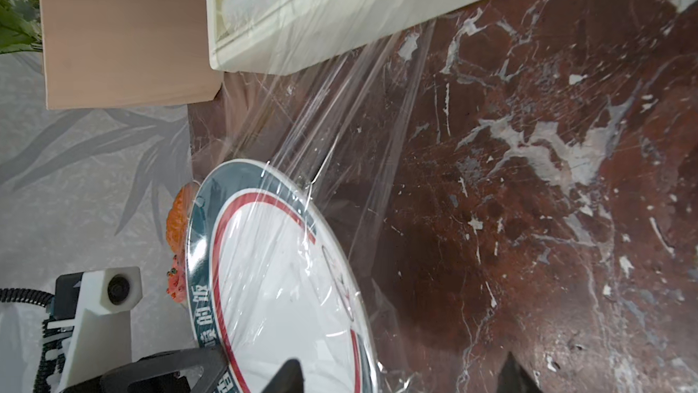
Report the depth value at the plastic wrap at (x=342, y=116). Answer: 31.6 centimeters
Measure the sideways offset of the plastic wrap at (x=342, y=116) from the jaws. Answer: Left by 5.2 centimeters
